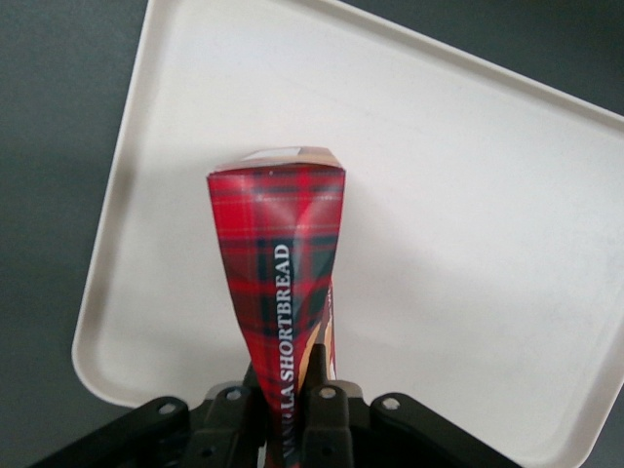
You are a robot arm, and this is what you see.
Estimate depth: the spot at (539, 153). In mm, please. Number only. 252
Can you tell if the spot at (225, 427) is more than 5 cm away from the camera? Yes.
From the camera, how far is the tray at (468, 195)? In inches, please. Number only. 9.9
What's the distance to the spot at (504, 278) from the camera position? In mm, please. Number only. 267
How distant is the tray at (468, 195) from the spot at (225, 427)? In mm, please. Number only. 213
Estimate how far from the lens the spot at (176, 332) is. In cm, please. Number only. 24.4
